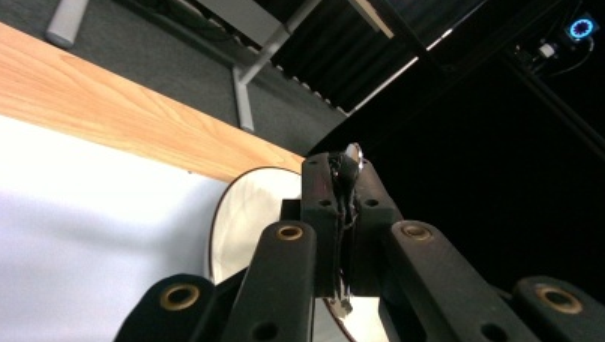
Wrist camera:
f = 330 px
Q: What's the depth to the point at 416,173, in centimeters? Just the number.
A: 127
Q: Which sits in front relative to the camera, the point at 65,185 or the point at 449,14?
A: point at 65,185
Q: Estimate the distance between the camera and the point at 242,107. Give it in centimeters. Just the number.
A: 158
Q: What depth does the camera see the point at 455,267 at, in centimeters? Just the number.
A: 6
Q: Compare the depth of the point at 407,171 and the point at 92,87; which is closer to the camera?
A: point at 92,87
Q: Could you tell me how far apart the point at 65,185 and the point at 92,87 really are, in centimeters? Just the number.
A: 11
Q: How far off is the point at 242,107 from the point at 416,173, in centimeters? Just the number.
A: 86
